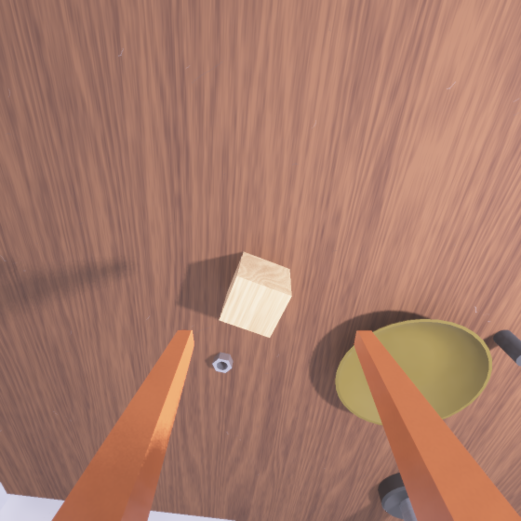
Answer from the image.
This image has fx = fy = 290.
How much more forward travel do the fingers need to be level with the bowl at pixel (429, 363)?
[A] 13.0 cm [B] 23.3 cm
A

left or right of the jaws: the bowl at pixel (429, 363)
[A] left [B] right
B

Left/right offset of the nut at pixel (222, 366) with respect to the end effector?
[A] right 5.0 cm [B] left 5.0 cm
B

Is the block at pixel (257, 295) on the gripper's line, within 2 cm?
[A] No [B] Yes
A

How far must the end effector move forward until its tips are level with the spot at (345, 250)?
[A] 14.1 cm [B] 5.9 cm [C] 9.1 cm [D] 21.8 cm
A

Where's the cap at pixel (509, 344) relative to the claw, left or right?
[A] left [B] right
B

